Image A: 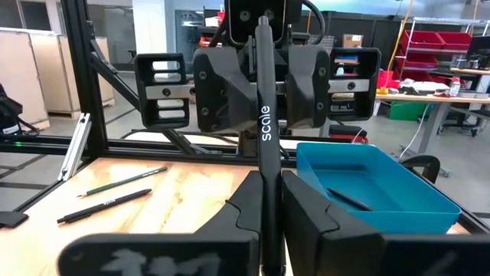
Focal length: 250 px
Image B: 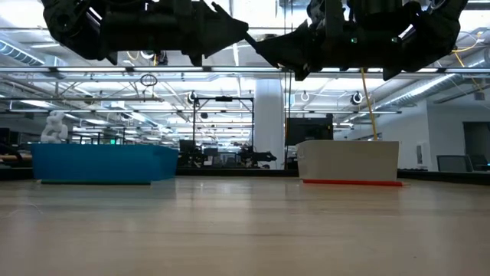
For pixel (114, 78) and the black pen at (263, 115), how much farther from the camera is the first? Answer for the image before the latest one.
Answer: 1.3 ft.
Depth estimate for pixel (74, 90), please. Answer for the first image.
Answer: 11.1 ft.
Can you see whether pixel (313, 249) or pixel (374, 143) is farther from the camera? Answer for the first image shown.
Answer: Pixel (374, 143).
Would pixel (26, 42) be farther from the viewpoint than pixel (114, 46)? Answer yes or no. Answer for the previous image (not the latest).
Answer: No.
